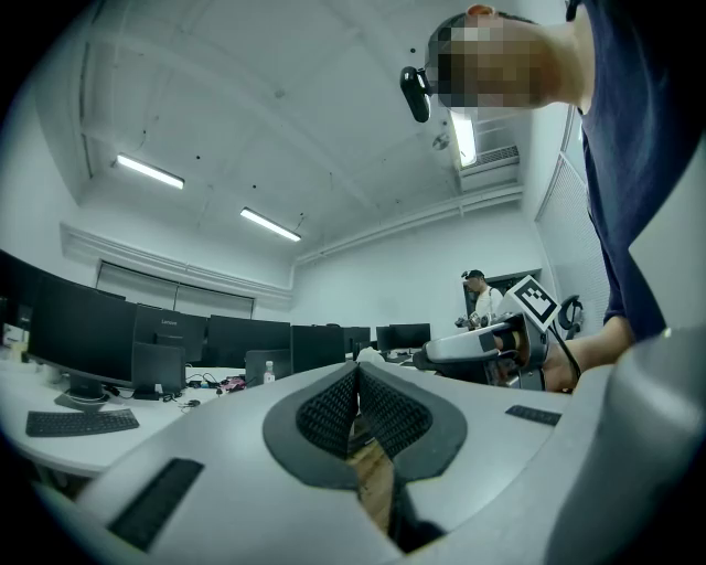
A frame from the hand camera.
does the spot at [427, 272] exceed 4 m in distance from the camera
No
